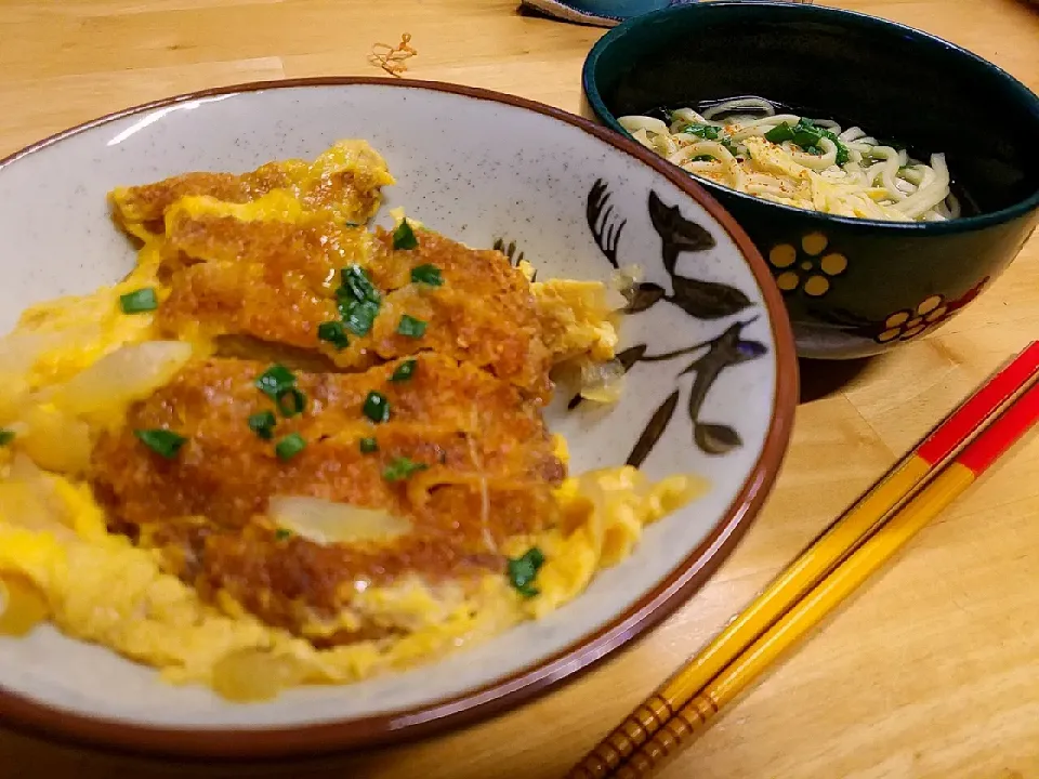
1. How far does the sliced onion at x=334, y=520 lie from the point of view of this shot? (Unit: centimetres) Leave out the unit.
29.2
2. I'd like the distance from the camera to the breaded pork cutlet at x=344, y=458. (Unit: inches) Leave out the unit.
11.9
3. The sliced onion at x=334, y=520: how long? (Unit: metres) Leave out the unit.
0.033
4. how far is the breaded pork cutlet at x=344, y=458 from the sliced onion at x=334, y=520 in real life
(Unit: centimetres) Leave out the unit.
1.7
